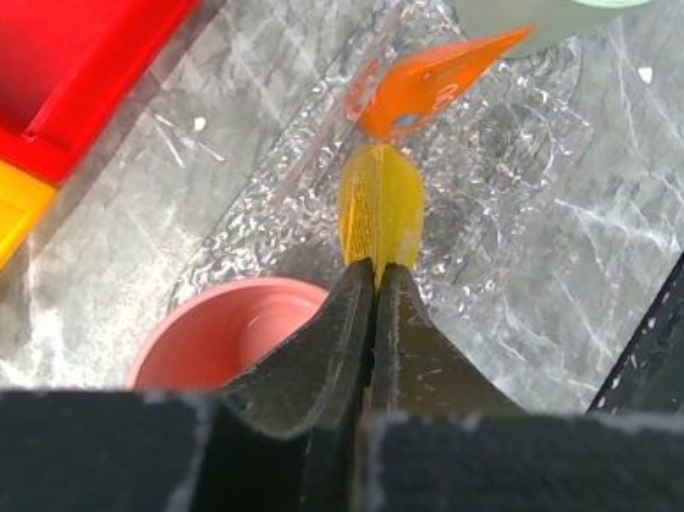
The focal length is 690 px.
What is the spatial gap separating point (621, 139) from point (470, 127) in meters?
0.09

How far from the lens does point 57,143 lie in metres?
0.31

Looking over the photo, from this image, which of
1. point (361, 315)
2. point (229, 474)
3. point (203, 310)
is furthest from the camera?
point (203, 310)

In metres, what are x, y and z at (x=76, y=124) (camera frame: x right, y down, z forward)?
(-0.118, -0.060, 0.316)

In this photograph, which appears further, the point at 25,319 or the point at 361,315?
the point at 25,319

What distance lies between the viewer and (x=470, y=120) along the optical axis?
0.36m

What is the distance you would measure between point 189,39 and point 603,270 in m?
0.25

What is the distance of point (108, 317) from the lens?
0.35 m

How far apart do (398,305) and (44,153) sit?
245 millimetres

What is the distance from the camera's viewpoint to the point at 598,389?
37.0 centimetres

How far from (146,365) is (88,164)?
160 mm

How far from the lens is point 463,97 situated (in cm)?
35.8

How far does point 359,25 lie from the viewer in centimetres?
35.5

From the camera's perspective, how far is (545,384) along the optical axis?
0.37 m

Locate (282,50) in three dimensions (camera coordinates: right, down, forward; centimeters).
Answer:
(-3.1, -10.7, 35.4)

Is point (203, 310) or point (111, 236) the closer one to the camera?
point (203, 310)

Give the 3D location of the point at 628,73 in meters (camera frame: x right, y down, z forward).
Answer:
(0.160, -0.102, 0.363)

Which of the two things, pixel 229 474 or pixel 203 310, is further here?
pixel 203 310

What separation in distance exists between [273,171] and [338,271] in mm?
61

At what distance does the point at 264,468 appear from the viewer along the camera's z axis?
46mm

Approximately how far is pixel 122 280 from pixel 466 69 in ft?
0.69

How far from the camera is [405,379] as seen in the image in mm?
86

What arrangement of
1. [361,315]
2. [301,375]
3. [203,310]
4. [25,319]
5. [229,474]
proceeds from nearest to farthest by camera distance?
1. [229,474]
2. [301,375]
3. [361,315]
4. [203,310]
5. [25,319]
